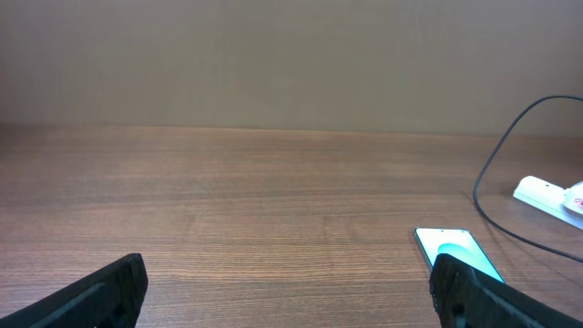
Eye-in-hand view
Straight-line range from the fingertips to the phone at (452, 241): 32.3 cm.
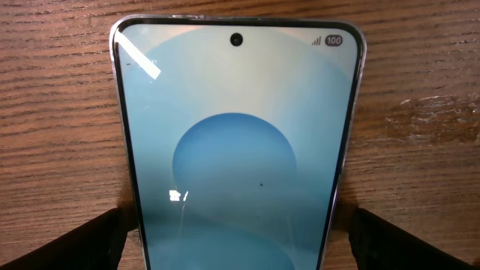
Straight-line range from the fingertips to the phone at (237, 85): 5.3 cm.
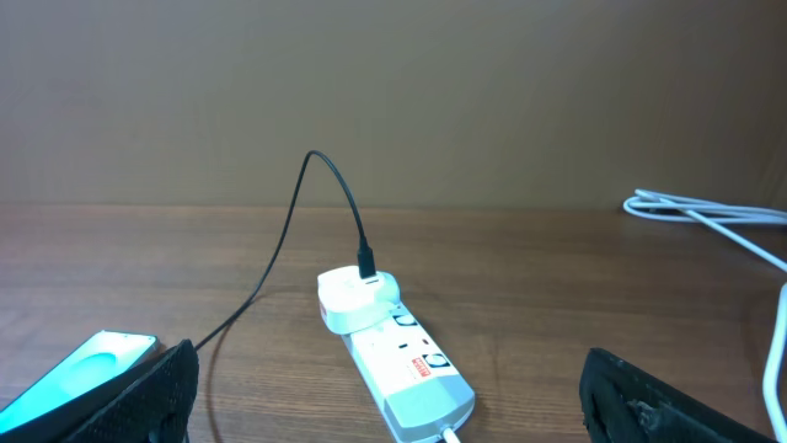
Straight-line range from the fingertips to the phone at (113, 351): 36.3 cm.
